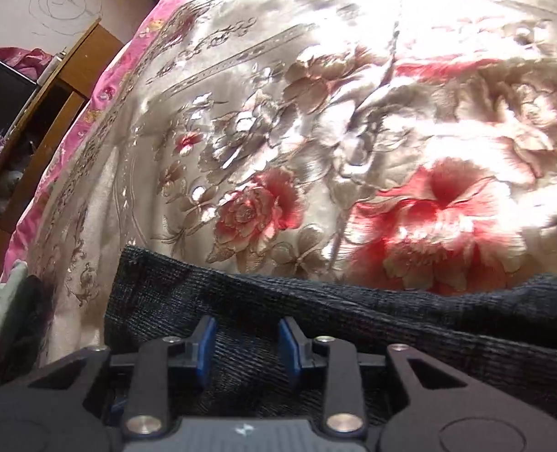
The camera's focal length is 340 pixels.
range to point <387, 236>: 196 millimetres
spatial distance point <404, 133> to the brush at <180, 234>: not visible
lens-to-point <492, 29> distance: 214 millimetres
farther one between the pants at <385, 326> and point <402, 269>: point <402, 269>
